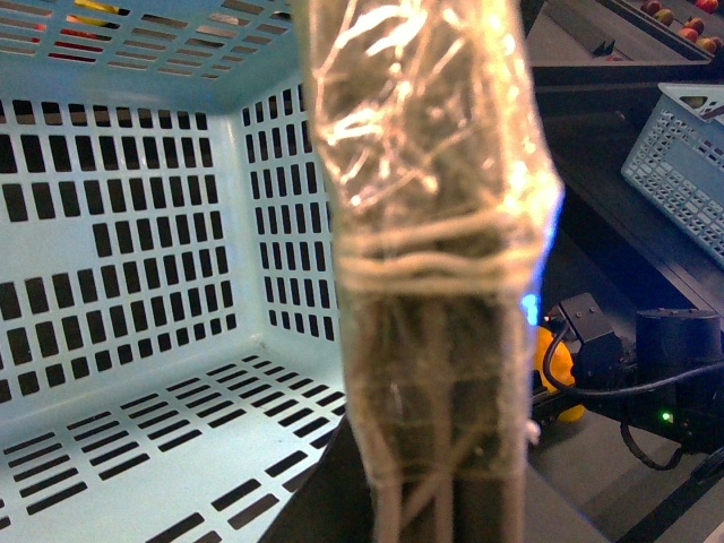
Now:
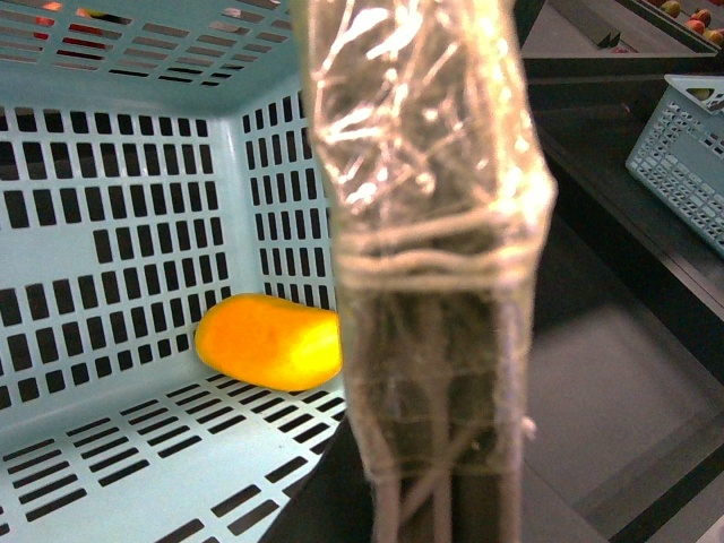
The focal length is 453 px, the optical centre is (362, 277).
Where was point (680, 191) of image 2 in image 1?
[675, 198]
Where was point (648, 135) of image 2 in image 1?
[643, 142]
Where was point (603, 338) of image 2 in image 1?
hidden
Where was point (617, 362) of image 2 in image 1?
hidden
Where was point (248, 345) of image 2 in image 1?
moved
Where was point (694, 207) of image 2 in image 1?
[689, 214]
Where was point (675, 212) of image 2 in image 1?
[671, 218]
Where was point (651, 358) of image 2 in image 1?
hidden
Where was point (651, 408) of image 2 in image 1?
hidden
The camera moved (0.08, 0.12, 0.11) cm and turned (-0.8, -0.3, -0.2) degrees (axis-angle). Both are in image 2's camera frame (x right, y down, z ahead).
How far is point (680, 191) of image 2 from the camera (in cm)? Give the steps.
In image 1: (675, 198)
Lens distortion: small
With the camera's turn undone = (675, 198) rotated by (0.8, 0.3, 0.2) degrees = (680, 192)
Parallax in y = 192 − 191 = 1 px, too small to triangulate
Estimated depth ≈ 83.7 cm
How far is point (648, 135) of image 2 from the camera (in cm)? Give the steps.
In image 1: (643, 142)
Lens distortion: small
With the camera's turn undone = (643, 142) rotated by (0.8, 0.3, 0.2) degrees = (648, 136)
Parallax in y = 136 − 135 = 1 px, too small to triangulate
Estimated depth ≈ 88.2 cm
